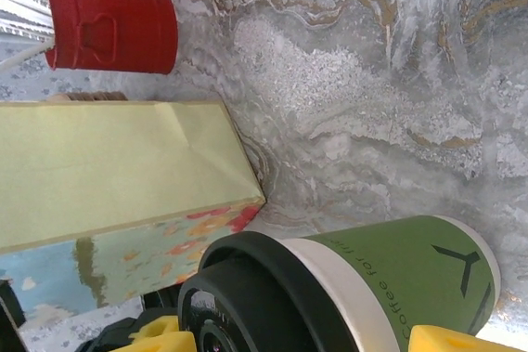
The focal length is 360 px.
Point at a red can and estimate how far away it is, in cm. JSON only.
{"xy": [114, 26], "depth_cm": 34.8}
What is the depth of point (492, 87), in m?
0.16
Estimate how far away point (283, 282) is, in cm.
10.2
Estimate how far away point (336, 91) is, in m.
0.23
